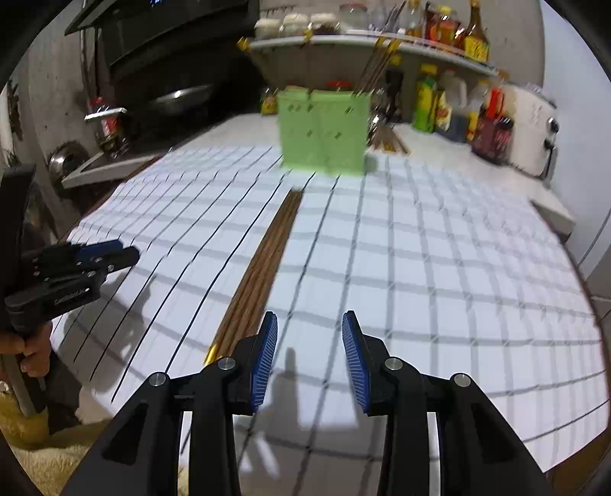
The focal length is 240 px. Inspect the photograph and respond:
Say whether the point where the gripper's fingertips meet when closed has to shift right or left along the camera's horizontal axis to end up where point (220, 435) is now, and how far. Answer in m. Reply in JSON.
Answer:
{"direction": "left", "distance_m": 0.024}

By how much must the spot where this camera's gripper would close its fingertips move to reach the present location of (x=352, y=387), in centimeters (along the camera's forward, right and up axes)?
(1.4, 2.9, -5.1)

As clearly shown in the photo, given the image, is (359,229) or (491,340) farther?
(359,229)

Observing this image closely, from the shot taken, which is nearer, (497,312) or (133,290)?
(497,312)

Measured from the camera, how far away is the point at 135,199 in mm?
339

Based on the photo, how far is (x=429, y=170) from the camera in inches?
15.29

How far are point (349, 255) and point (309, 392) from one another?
0.135 metres

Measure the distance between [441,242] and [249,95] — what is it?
88.2 cm

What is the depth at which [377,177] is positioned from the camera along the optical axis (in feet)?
1.152

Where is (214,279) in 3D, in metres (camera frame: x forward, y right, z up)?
(0.211, -0.090, -0.019)

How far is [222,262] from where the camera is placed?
0.227 meters

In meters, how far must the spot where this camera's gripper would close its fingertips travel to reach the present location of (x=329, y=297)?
0.069

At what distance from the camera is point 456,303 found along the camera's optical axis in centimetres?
18.4

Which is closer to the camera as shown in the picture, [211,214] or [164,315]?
[164,315]

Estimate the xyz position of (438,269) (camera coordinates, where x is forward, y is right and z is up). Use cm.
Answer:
(21.5, 13.3, -0.9)

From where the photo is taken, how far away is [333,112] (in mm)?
285

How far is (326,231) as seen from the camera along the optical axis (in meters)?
0.256

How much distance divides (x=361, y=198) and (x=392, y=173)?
0.120 m

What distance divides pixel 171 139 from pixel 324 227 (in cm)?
67.0

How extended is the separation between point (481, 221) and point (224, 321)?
1.161 ft

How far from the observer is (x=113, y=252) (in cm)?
15.4

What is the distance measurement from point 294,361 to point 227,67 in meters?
0.998

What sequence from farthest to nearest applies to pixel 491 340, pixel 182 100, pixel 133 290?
pixel 182 100
pixel 133 290
pixel 491 340

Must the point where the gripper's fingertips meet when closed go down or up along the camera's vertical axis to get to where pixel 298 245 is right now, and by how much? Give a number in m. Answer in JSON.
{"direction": "up", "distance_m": 0.052}

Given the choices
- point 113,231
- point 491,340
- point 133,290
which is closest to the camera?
point 491,340

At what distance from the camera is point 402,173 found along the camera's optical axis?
37.1 cm

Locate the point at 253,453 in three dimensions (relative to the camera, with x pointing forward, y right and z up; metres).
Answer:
(0.110, -0.035, -0.124)
